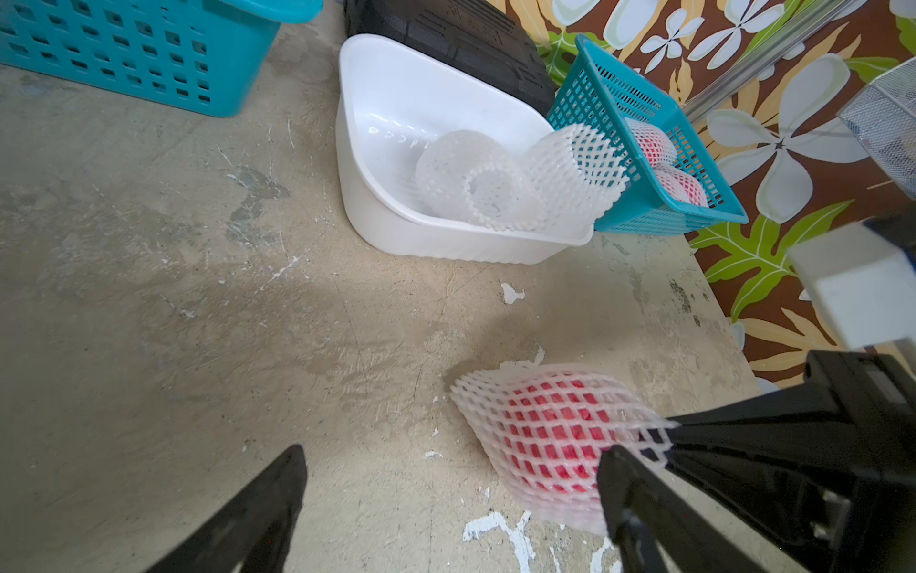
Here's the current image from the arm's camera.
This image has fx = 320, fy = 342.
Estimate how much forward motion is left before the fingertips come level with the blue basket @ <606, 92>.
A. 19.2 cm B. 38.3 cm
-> B
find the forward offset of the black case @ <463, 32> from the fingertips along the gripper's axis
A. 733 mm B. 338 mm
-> B
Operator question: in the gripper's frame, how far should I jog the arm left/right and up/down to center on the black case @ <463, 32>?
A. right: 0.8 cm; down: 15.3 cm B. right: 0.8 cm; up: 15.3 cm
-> B
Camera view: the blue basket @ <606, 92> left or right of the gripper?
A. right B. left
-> A
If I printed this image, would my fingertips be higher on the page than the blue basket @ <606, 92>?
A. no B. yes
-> A
